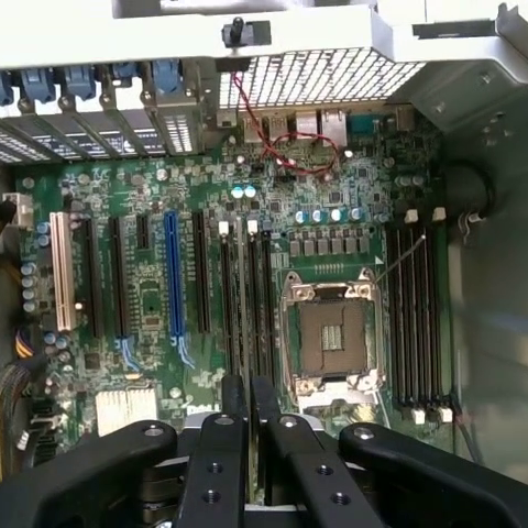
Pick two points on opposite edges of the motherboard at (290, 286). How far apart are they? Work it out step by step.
Real span ~ 32.0 cm
Opposite edges: (23, 299), (446, 280)
Span in the image = sqrt((446 - 23)**2 + (299 - 280)**2) = 423 px
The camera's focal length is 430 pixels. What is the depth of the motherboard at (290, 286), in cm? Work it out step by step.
Distance from the camera = focal length * real span / span in the image = 430 * 32.0 / 423 = 32.5 cm
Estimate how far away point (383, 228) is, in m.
0.327
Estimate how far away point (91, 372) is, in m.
0.331
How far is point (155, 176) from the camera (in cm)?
32.7
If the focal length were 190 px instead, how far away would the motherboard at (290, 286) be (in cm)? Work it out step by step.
Distance from the camera = focal length * real span / span in the image = 190 * 32.0 / 423 = 14.4 cm
